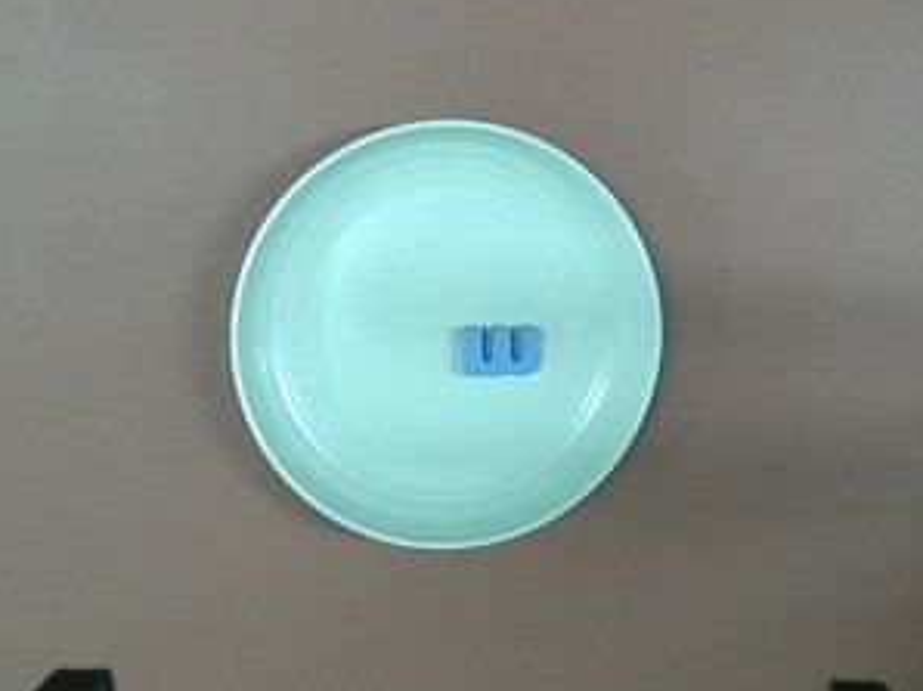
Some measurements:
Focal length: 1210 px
The width across the green plate near (x=320, y=240) works out to 0.200 m.
